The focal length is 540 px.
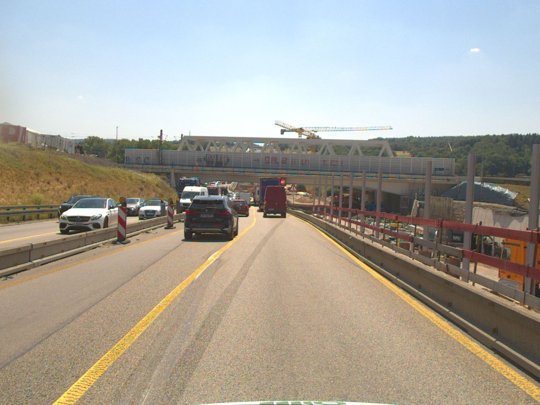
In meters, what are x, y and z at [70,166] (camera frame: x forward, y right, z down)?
(61.56, -22.47, -3.81)

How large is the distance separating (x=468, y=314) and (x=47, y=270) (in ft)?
27.7

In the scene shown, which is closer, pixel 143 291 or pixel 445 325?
pixel 445 325

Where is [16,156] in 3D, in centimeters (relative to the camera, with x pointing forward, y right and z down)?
(5058, -2343, -405)

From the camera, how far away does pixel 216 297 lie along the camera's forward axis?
857 cm

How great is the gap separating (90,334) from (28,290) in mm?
3444

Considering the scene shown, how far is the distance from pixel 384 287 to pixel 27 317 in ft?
19.2

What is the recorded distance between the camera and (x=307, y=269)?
1196 cm

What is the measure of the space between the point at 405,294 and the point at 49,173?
50542mm

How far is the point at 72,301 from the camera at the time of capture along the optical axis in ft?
25.8

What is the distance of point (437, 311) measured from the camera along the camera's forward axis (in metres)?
7.67

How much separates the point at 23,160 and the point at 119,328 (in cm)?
4963

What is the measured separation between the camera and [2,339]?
5.88 meters

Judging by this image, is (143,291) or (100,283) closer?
(143,291)

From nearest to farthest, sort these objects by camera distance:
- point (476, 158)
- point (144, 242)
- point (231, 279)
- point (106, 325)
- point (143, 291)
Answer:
1. point (106, 325)
2. point (143, 291)
3. point (231, 279)
4. point (144, 242)
5. point (476, 158)

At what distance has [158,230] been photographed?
25695mm

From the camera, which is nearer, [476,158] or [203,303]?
[203,303]

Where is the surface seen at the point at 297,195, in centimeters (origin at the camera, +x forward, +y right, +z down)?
(6602, 334, -76)

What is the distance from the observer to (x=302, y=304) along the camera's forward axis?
26.3ft

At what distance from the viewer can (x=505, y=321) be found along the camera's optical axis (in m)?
5.75

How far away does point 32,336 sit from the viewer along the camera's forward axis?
5.97 metres

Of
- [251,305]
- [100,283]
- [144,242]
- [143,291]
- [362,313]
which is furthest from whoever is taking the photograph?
[144,242]

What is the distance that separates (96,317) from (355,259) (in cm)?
856
